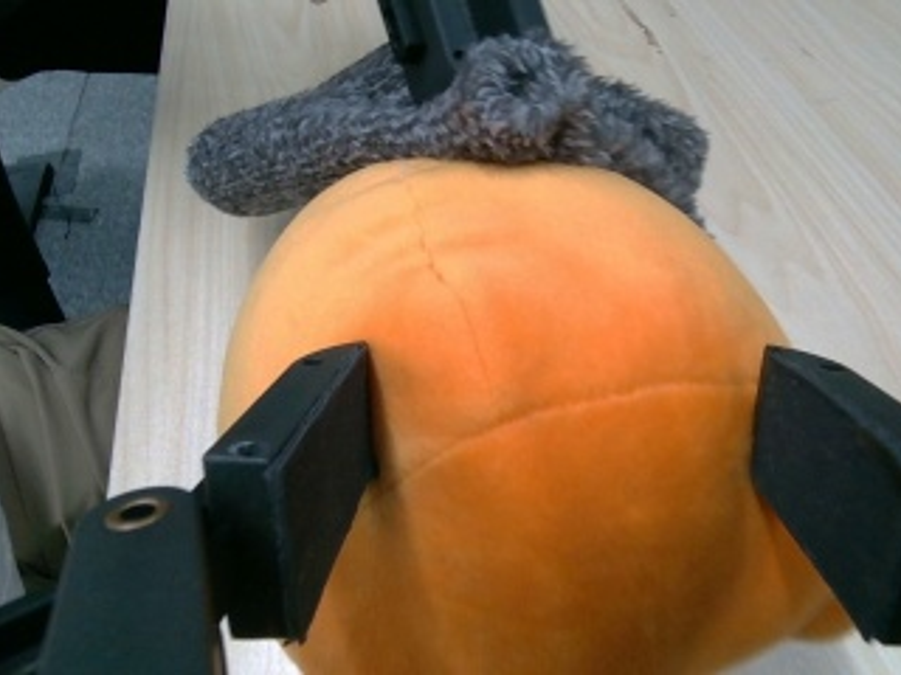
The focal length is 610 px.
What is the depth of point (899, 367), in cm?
21.5
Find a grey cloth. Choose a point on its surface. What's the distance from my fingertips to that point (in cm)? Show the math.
Where the fingertips would meet: pixel (549, 373), depth ≈ 11.2 cm
Grey cloth: pixel (525, 111), depth ≈ 12.2 cm
Ahead = object depth - fingertip depth = 12.2 - 11.2 = 1.0 cm
Right of the fingertips ≈ -0.4 cm
Down from the fingertips ≈ -5.2 cm
Total distance = √(ahead² + right² + down²) = √(1.0² + (-0.4)² + (-5.2)²) = 5.3 cm
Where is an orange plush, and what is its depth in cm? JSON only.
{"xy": [570, 544], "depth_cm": 8.5}
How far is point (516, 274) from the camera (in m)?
0.09
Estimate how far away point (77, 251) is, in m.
1.14
